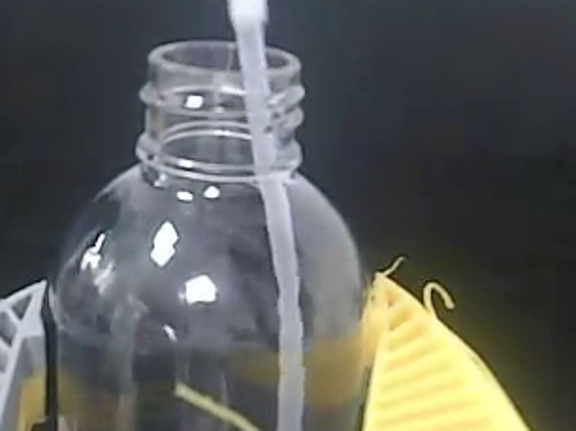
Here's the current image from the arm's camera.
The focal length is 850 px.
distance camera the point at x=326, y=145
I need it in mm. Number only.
432
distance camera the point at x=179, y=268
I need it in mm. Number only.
103
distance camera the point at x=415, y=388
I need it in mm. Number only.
107
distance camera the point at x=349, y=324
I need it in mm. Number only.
109
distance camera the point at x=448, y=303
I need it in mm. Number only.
357
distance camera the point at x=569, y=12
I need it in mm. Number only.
639
